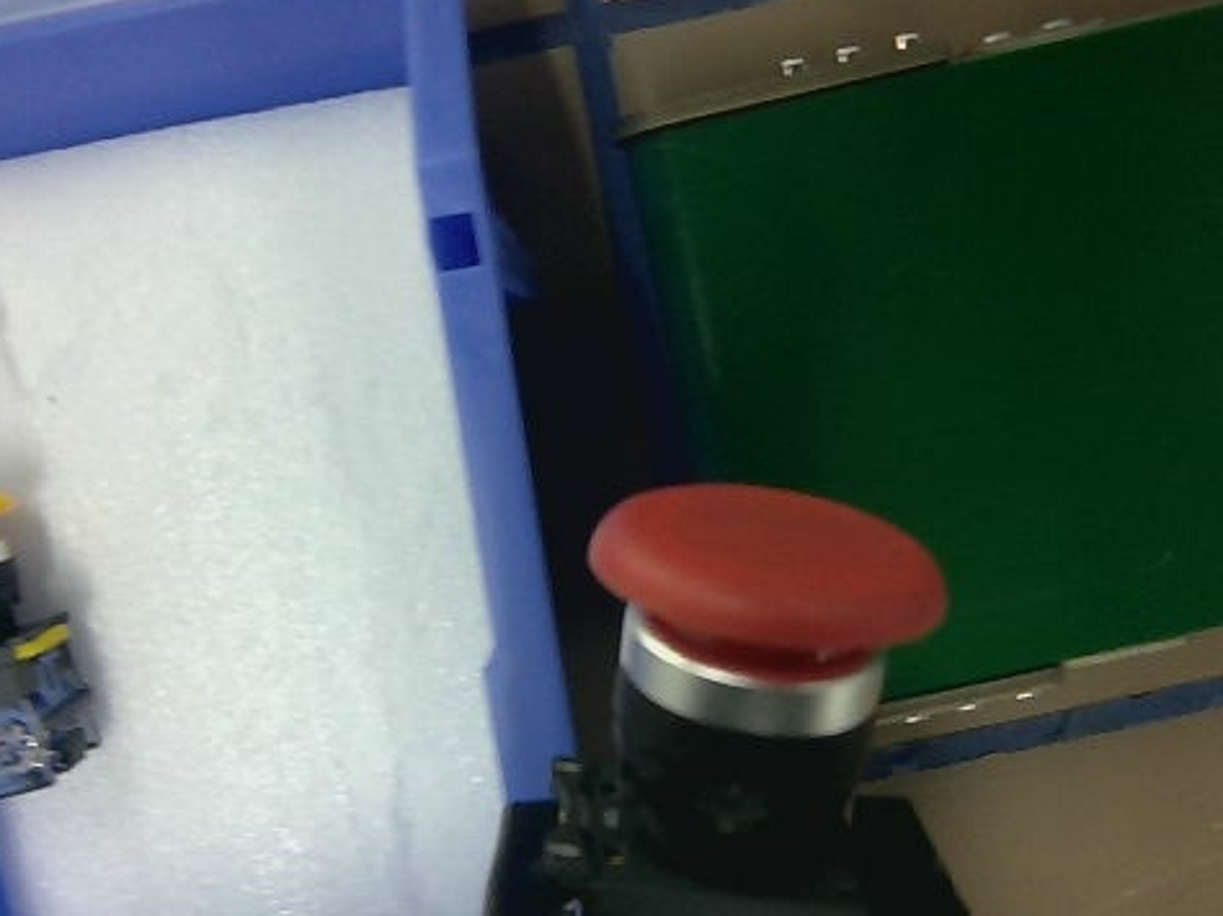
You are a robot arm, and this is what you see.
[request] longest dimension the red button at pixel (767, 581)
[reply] 4.3cm
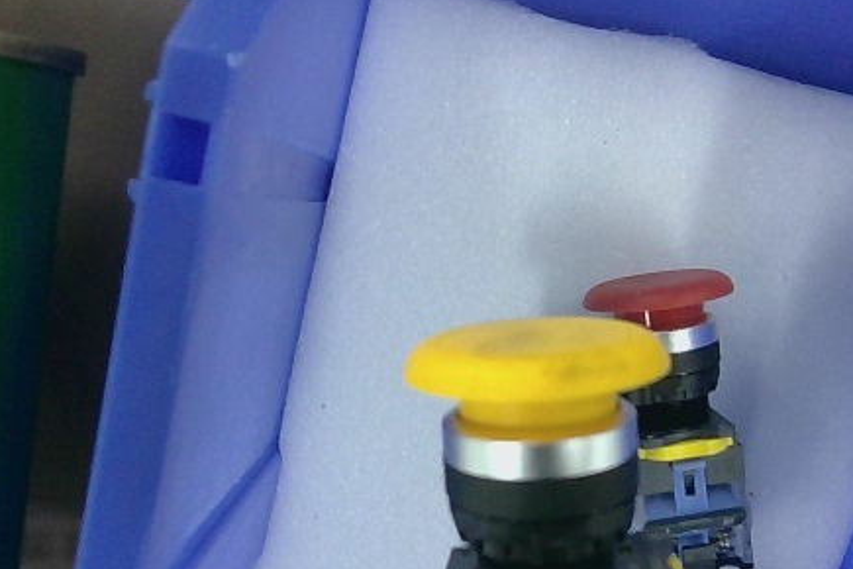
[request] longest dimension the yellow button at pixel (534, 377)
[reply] 4.1cm
